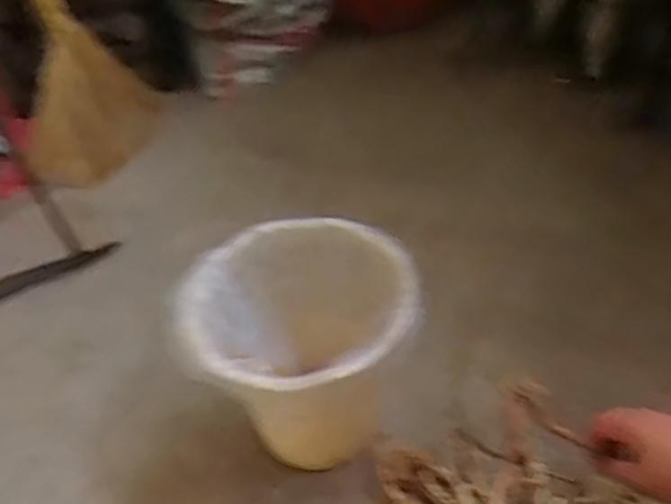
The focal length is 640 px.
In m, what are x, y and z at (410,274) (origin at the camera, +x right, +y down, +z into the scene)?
(0.094, 0.028, 0.804)

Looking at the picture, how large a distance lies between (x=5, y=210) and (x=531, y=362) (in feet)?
3.601

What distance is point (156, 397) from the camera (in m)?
1.006

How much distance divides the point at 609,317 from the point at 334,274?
55.3 cm

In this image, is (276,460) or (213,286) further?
(276,460)

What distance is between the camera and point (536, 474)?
863mm

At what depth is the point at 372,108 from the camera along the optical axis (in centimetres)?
165.5

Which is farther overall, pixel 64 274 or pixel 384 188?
pixel 384 188

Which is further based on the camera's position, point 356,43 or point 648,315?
point 356,43

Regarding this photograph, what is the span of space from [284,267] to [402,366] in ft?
0.733

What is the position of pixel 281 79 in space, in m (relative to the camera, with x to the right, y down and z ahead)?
(-0.139, -0.448, 1.661)

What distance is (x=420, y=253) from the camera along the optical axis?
5.573ft

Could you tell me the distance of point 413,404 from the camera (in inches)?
36.33

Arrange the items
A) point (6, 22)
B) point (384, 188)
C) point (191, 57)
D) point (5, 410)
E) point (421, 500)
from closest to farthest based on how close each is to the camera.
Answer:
point (421, 500)
point (5, 410)
point (6, 22)
point (191, 57)
point (384, 188)

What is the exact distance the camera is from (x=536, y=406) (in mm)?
576

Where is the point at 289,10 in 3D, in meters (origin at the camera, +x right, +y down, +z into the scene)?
(-0.114, -0.593, 1.569)

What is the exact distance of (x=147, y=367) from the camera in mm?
1050

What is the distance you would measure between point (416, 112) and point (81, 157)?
816 millimetres

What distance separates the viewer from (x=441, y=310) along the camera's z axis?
67.01 inches

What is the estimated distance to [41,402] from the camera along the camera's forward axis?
41.25 inches

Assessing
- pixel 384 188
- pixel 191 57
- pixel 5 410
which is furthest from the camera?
pixel 384 188

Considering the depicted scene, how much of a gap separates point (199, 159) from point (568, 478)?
132.5 centimetres

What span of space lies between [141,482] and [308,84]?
1.090 metres
